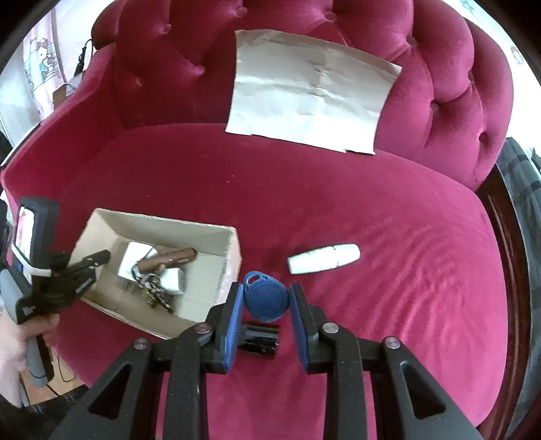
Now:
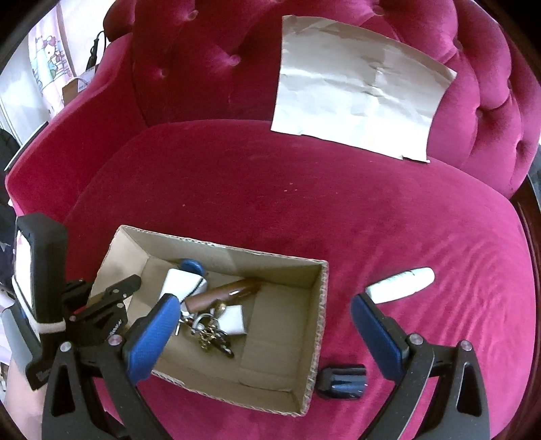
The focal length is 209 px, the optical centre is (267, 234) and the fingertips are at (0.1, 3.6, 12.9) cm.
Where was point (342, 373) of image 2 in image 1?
[255, 328]
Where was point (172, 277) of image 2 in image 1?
[131, 248]
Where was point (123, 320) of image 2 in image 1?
[93, 279]
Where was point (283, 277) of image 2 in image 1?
[207, 245]
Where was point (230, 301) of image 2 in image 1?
[170, 264]
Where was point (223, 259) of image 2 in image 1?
[166, 231]
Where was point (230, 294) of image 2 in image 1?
[171, 259]
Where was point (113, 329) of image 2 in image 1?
[84, 283]
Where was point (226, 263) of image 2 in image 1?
[169, 235]
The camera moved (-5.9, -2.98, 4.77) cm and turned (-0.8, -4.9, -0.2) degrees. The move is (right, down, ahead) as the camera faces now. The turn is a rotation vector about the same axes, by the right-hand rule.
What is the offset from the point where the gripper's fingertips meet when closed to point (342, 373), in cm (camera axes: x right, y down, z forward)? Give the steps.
Same point in image 1: (255, 328)
Lens distortion: too large to triangulate
Depth by eye ≈ 13.9 cm
Right of the camera ≈ 6.3 cm
Down from the camera ≈ 11.7 cm
From the fingertips = (right, down, depth) - fingertips = (6.3, 11.7, 13.9) - (0.1, 3.6, 12.9) = (6.2, 8.1, 1.0) cm
Between the fingers? no
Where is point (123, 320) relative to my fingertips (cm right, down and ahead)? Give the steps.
Same point in image 1: (93, 279)
Lens distortion: too large to triangulate
Depth by eye ≈ 14.0 cm
Right of the camera ≈ -12.6 cm
Down from the camera ≈ 7.5 cm
From the fingertips = (right, down, depth) - fingertips = (-12.6, 7.5, 14.0) - (0.1, 3.6, 12.9) = (-12.7, 3.9, 1.1) cm
Between the fingers? no
